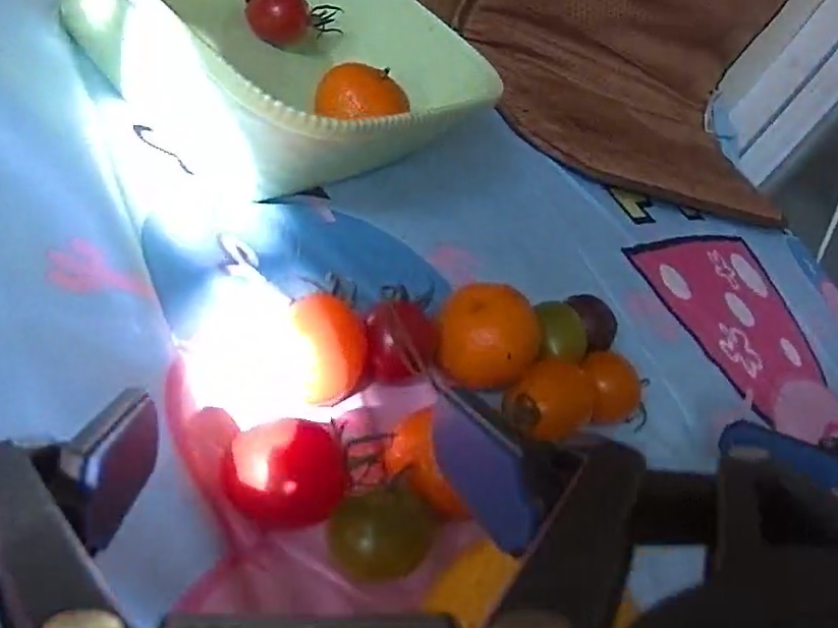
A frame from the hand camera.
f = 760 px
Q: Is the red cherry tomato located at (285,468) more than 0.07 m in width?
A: No.
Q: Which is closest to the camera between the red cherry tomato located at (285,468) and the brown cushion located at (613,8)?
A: red cherry tomato
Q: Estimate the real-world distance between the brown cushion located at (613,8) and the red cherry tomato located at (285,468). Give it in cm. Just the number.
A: 50.6
